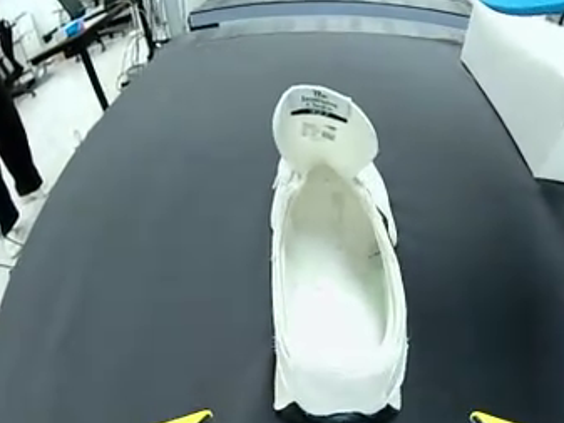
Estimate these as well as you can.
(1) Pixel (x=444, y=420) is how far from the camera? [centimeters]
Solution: Approx. 20.5 cm
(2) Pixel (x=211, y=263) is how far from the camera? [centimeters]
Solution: Approx. 32.7 cm
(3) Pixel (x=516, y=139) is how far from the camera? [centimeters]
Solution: Approx. 41.4 cm
